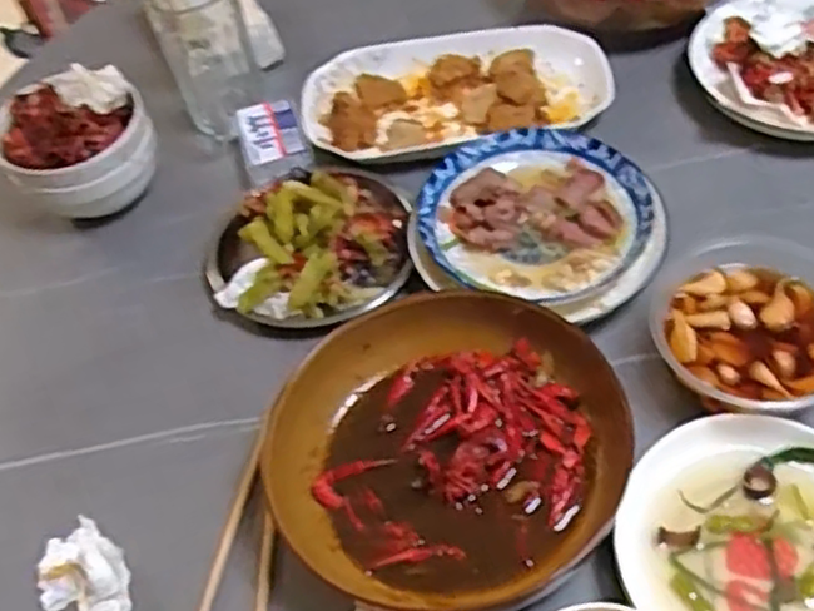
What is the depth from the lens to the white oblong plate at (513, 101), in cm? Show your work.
Opposite edges: (299, 118), (611, 69)
Actual size across the view ≈ 29.1 cm
Size in the image = √((611 − 299)² + (118 − 69)²) = 316 px
Focal length ≈ 880 px
Distance = focal length × actual size ÷ size in the image = 880 × 29.1 ÷ 316 = 81.0 cm
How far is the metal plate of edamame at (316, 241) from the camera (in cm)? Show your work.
Opposite edges: (205, 265), (412, 263)
Actual size across the view ≈ 16.7 cm
Size in the image = √((412 − 205)² + (265 − 263)²) = 207 px
Distance = focal length × actual size ÷ size in the image = 880 × 16.7 ÷ 207 = 71.0 cm
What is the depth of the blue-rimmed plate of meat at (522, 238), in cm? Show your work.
Opposite edges: (408, 230), (669, 230)
Actual size across the view ≈ 20.8 cm
Size in the image = 669 − 408 = 261 px
Distance = focal length × actual size ÷ size in the image = 880 × 20.8 ÷ 261 = 70.1 cm
